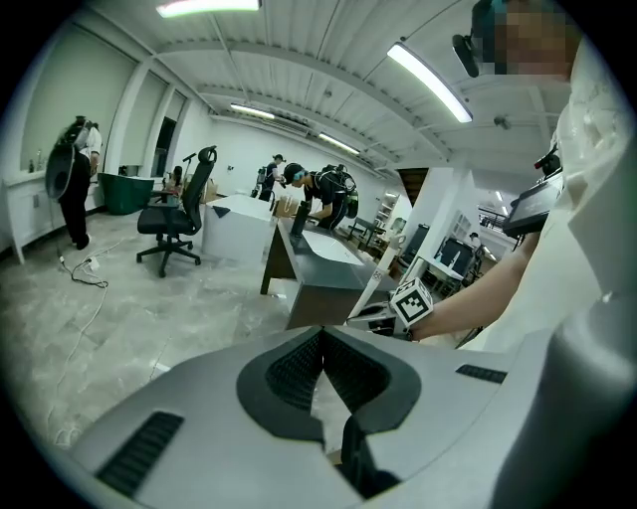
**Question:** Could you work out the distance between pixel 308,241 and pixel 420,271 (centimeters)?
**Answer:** 247.3

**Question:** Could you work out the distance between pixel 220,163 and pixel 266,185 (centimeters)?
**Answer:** 231.2

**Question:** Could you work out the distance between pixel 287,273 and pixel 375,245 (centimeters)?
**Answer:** 262.0

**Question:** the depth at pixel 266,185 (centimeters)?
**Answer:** 298.1

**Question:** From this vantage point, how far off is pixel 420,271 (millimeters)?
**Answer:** 2365

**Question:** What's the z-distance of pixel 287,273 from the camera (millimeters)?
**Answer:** 1267

